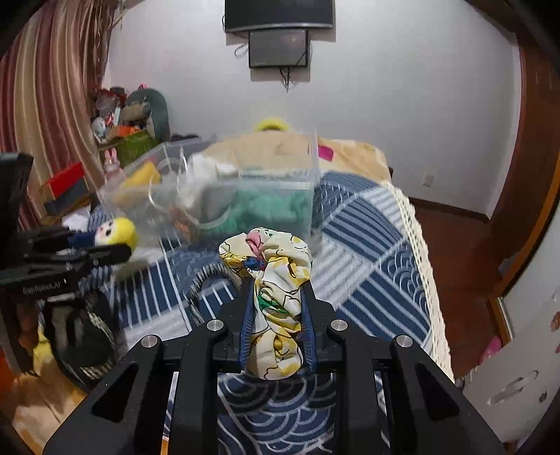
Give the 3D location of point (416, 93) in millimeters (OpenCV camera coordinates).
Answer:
(987, -967, 1032)

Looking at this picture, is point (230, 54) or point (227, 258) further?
point (230, 54)

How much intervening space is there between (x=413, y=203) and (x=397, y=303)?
1.791 meters

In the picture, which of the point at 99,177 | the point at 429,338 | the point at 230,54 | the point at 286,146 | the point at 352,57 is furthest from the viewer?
the point at 99,177

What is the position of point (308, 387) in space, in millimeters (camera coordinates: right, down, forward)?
(21, 96, 108)

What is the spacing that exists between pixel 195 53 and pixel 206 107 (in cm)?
48.2

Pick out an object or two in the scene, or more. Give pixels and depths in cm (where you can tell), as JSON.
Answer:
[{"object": "blue patterned bedcover", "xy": [368, 252], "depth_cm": 17.7}, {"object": "box", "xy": [308, 168]}, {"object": "beige quilt", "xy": [350, 151], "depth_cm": 73.1}, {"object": "floral cloth scrunchie", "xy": [277, 277], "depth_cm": 11.4}]

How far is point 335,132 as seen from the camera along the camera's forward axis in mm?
1378

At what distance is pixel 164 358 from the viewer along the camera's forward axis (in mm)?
61

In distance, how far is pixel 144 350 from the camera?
2.27 inches

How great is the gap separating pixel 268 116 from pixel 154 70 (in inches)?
44.31

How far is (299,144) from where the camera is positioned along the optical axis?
0.290m

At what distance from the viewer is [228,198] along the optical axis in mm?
178

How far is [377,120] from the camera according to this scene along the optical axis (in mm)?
1251

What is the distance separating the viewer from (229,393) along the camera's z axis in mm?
106

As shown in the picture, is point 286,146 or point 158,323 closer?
point 158,323

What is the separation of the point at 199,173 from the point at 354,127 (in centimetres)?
145.7

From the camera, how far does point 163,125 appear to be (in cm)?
144.3
